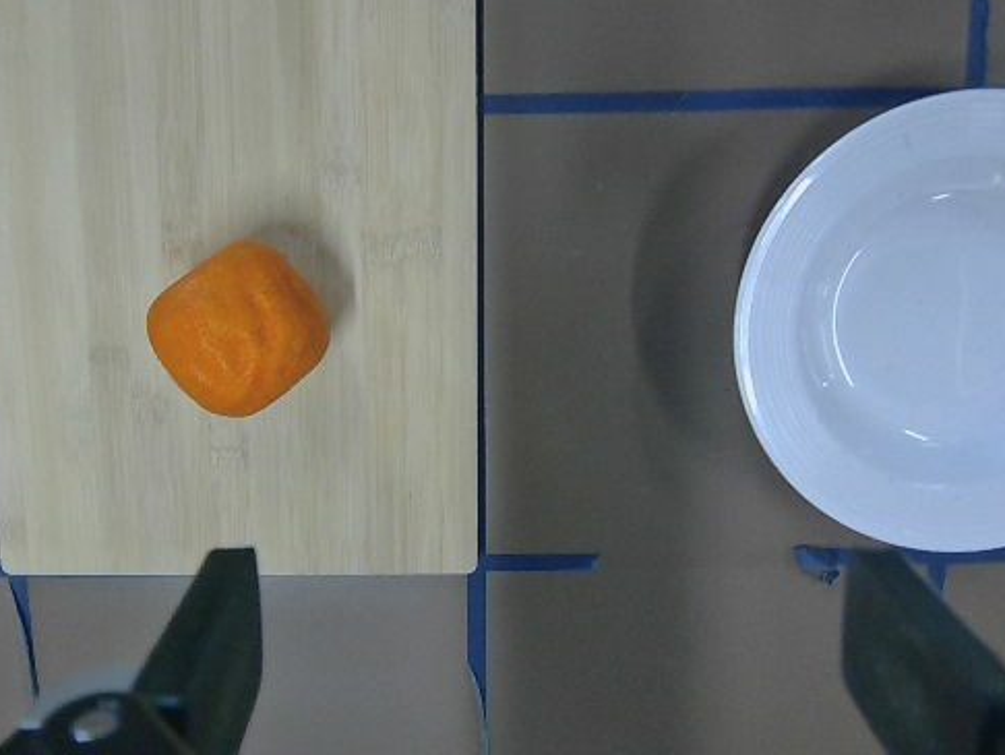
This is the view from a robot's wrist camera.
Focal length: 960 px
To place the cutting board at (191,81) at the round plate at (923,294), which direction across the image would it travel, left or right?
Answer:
right
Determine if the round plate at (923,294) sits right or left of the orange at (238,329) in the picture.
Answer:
right
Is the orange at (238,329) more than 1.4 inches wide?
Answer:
yes
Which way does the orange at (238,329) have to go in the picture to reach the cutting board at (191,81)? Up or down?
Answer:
up
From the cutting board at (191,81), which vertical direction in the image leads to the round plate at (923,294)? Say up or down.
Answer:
down
